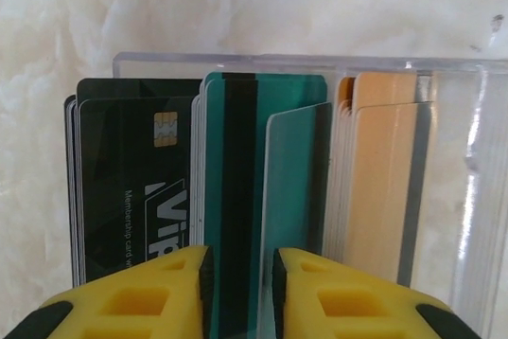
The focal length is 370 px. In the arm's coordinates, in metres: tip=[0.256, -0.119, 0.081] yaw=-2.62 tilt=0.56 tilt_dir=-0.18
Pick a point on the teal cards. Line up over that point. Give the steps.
Teal cards: pixel (228, 145)
Spot straight below the gripper: (264, 244)
Error right in the picture ≈ -0.007 m
Error up in the picture ≈ 0.030 m
Picture right, in the arm's axes = (cos(yaw), sin(yaw)) = (cos(-2.62), sin(-2.62)) = (-0.867, -0.498)
Picture up, in the arm's axes = (-sin(yaw), cos(yaw)) = (0.498, -0.867)
Move = error right × picture right + error up × picture up = -0.007 × (-0.867, -0.498) + 0.030 × (0.498, -0.867) = (0.021, -0.023) m
Goal = tip + move = (0.256, -0.119) + (0.021, -0.023) = (0.277, -0.142) m
Length of the move = √(0.021² + (-0.023)²) = 0.031 m
Already lined up (within 0.02 m)? 0.031 ≥ 0.02, so no
